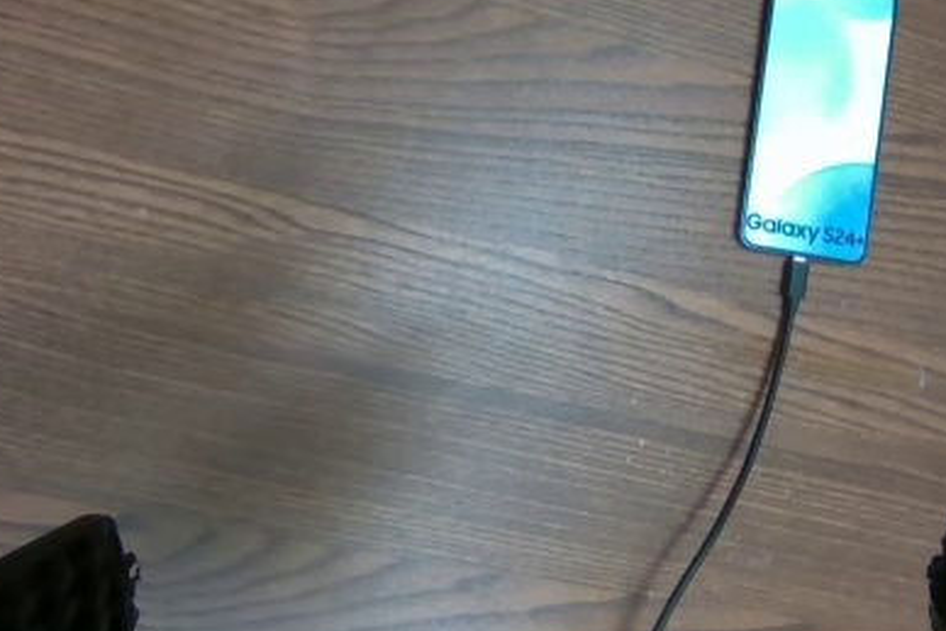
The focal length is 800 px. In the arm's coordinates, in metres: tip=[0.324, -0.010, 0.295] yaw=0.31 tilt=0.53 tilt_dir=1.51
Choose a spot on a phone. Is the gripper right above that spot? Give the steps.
Phone: at (817, 113)
Going straight down, the gripper lands at: (381, 374)
Error right in the image ≈ 0.232 m
Error up in the image ≈ 0.140 m
Image right, in the arm's axes = (cos(yaw), sin(yaw)) = (cos(0.31), sin(0.31)) = (0.952, 0.305)
Image up, in the arm's axes = (-sin(yaw), cos(yaw)) = (-0.305, 0.952)
Move = error right · image right + error up · image up = 0.232 · (0.952, 0.305) + 0.140 · (-0.305, 0.952) = (0.178, 0.204) m
Target = tip + move = (0.324, -0.010) + (0.178, 0.204) = (0.502, 0.194) m
Distance to move = √(0.178² + 0.204²) = 0.271 m
Lined up (within 0.02 m)? 0.271 ≥ 0.02, so no
